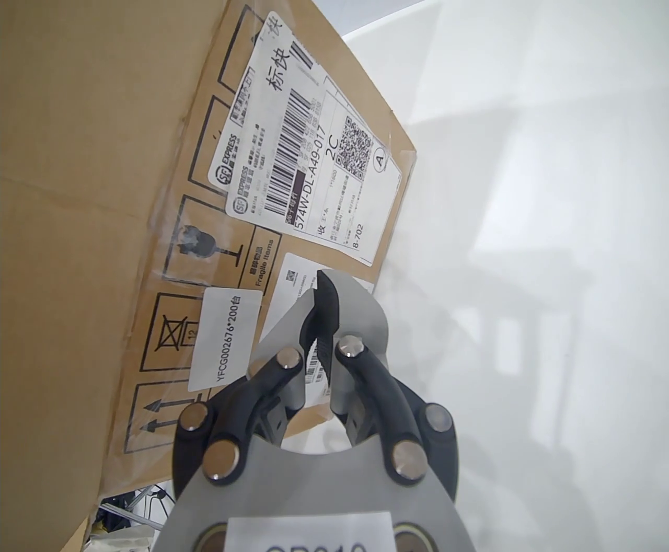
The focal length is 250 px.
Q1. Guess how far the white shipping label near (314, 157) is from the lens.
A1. The white shipping label near (314, 157) appears at a camera distance of 12.3 cm.

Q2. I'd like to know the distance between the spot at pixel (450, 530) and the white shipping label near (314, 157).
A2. The real-world distance between the spot at pixel (450, 530) and the white shipping label near (314, 157) is approximately 13.7 cm.

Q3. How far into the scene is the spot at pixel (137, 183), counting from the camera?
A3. The spot at pixel (137, 183) sits 7.9 cm from the camera.

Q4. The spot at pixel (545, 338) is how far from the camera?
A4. From the lens, the spot at pixel (545, 338) is about 12.9 cm away.

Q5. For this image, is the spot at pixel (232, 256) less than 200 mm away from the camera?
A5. Yes

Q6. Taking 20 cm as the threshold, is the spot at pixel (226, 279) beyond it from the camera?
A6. No

